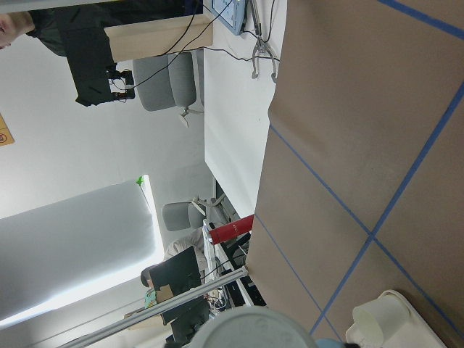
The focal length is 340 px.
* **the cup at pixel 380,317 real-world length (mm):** 97
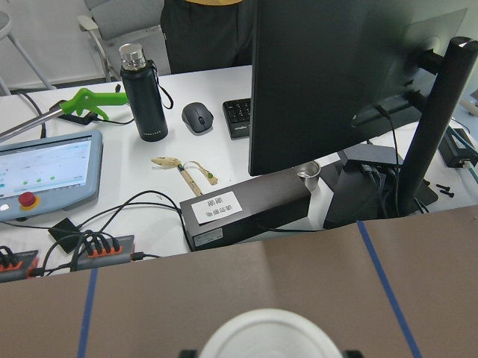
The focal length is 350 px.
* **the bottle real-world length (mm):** 229
